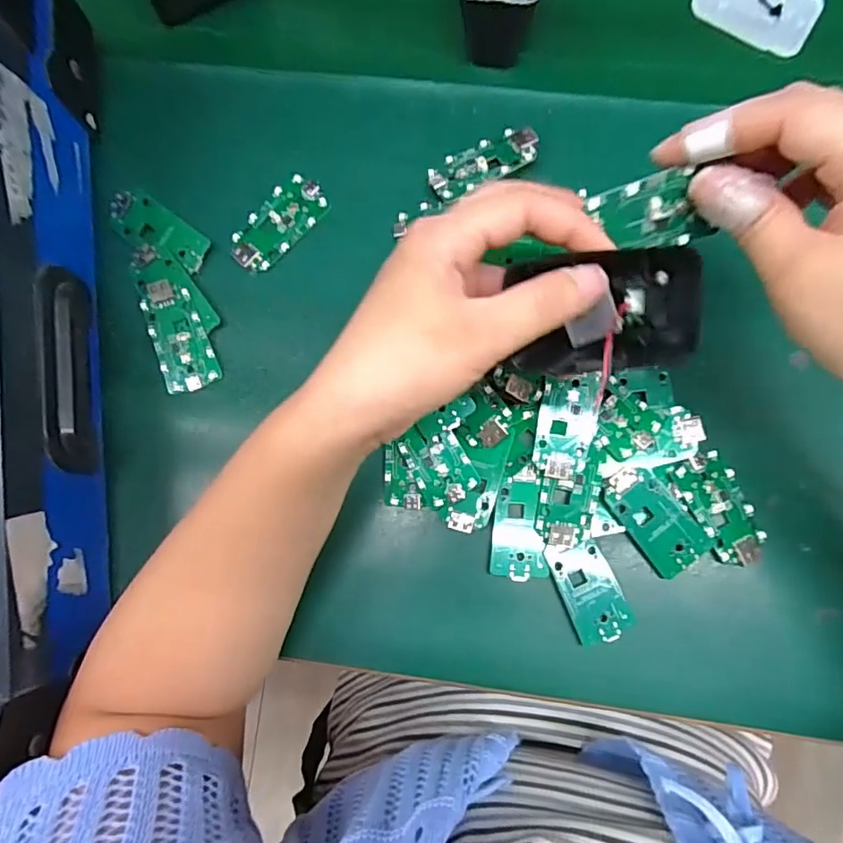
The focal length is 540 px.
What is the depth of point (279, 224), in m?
0.32
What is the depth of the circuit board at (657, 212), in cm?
22.1
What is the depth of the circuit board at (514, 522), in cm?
29.9
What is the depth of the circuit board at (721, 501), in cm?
29.7
